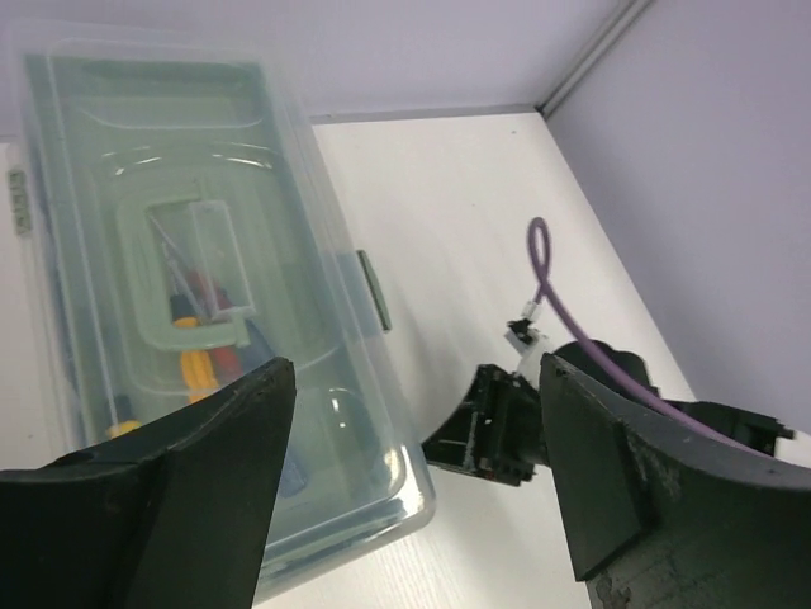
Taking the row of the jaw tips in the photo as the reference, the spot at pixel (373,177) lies above it.
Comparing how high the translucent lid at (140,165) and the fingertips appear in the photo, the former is higher.
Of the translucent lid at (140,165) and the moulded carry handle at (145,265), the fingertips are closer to the moulded carry handle.
